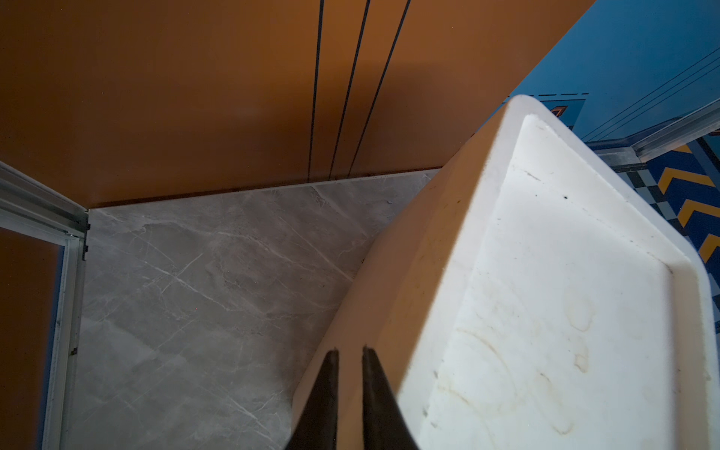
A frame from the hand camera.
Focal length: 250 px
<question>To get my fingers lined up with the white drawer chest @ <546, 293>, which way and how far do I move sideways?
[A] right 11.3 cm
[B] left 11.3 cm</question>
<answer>A</answer>
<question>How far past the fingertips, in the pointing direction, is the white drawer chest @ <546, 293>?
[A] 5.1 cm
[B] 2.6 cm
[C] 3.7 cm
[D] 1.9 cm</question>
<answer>A</answer>
